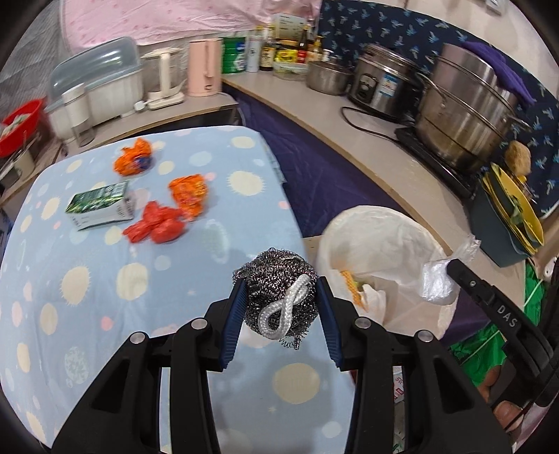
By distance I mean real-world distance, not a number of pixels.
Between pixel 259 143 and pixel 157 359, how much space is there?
0.467m

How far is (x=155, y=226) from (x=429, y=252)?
452mm

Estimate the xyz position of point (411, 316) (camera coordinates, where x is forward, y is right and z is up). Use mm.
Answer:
(321, 243, -166)

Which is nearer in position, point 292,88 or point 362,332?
point 362,332

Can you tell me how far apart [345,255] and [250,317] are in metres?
0.350

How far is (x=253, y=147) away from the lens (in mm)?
444

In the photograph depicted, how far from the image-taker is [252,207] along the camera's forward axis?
1.111ft

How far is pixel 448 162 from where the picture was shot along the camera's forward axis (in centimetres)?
42.3

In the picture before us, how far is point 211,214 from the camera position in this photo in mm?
315

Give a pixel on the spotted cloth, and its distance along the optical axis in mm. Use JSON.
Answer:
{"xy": [105, 297], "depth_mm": 203}

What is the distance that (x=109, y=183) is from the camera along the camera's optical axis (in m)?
0.317

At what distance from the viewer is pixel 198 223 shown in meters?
0.301

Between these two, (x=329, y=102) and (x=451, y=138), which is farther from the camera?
(x=329, y=102)

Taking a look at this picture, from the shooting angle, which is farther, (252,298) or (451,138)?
(451,138)

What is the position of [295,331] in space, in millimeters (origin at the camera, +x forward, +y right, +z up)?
(111, 8, -59)

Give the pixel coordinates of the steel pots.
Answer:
[465,105]

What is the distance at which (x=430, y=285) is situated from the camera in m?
0.167

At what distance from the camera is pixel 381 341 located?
0.064 metres

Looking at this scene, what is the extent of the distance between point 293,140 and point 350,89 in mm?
320
